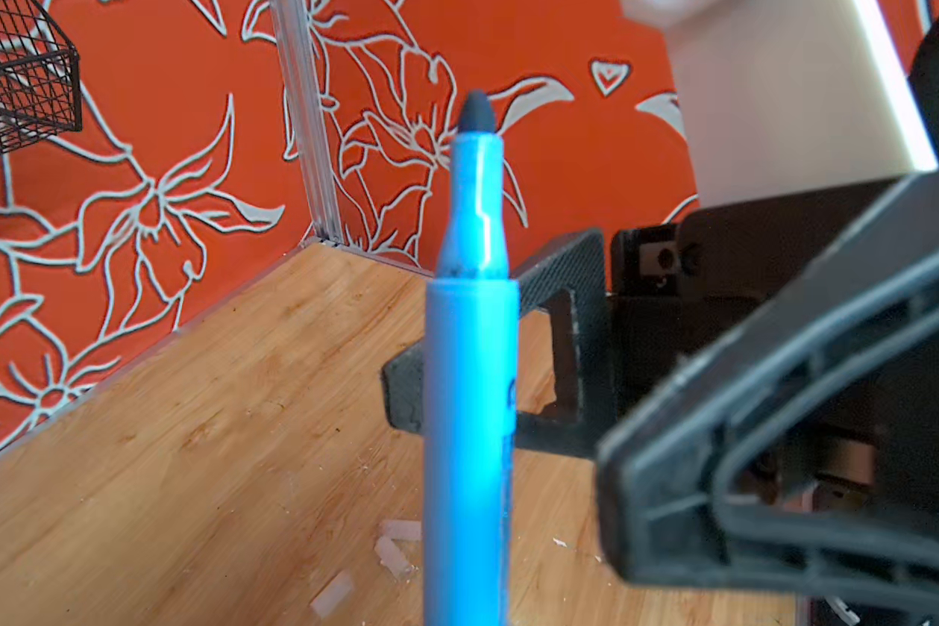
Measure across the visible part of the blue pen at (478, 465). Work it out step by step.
True size ≈ 1.3 cm
Edge pixels: (425, 464), (511, 466)
Apparent size = √((511 − 425)² + (466 − 464)²) = 86 px
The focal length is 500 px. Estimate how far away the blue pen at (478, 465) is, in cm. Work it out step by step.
Distance = focal length × true size ÷ apparent size = 500 × 1.3 ÷ 86 = 7.6 cm
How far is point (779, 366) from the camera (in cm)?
6.5
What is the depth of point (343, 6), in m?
0.65
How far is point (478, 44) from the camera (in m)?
0.60
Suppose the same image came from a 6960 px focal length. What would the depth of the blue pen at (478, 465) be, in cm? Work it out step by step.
Distance = focal length × true size ÷ apparent size = 6960 × 1.3 ÷ 86 = 105.2 cm
